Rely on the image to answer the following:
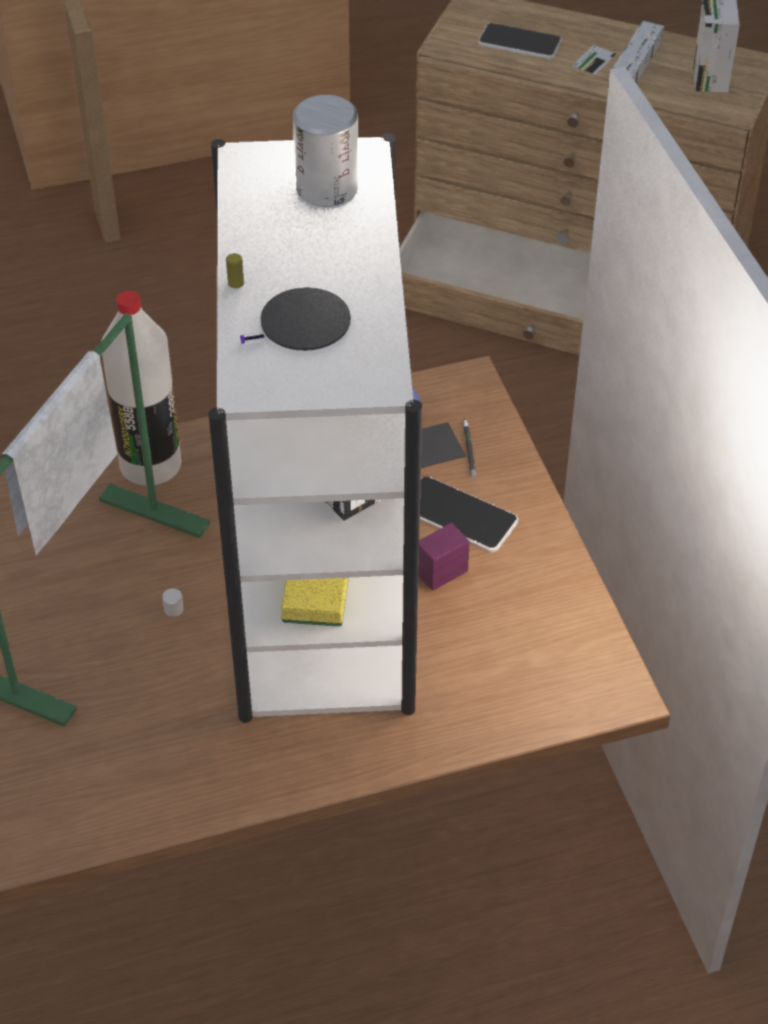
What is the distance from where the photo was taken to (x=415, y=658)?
226.3 centimetres

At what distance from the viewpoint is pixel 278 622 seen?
2.261 metres

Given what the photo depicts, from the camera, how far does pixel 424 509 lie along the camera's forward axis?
256.7cm

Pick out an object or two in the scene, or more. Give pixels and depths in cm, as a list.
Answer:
- pen (469,450): 264.3 cm
- can (326,150): 209.8 cm

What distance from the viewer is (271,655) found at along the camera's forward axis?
239.5 cm

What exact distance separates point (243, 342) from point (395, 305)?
17.7cm

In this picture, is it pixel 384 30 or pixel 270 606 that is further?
pixel 384 30

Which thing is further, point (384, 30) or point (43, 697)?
point (384, 30)

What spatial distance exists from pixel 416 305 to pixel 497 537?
1488 mm

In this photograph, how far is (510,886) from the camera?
303.5 centimetres

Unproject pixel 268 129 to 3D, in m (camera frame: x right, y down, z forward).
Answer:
(-0.269, -0.890, 4.310)

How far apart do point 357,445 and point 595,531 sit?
3.186 feet

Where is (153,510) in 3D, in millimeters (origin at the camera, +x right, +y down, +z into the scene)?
(-319, -2, 2561)

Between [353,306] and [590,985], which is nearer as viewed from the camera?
[353,306]

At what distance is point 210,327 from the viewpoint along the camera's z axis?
3.931m

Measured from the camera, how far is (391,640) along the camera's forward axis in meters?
2.243

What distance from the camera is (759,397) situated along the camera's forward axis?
7.357ft

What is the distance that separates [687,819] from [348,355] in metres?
1.190
